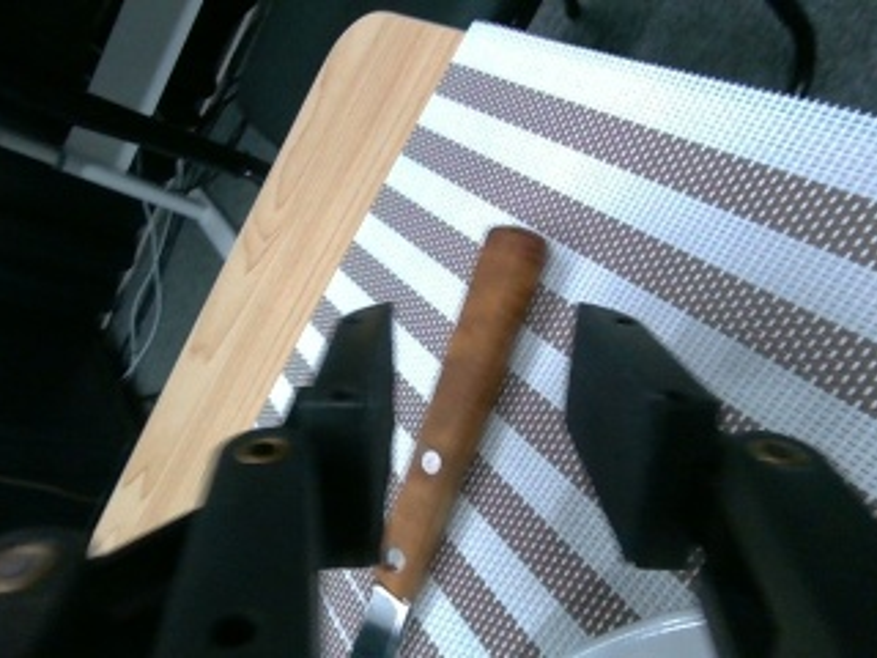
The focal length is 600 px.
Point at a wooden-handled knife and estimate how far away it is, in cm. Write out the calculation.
Pixel: (461, 398)
Edge pixels: (418, 436), (473, 454)
Size in the image = sqrt((473 - 418)**2 + (454 - 436)**2) = 58 px
True size ~ 1.5 cm
Depth = focal length * true size / size in the image = 600 * 1.5 / 58 = 15.5 cm
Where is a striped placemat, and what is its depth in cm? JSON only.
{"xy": [801, 248], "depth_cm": 11.4}
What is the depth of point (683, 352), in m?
0.126
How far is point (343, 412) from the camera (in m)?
0.075
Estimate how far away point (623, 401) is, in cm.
7.9
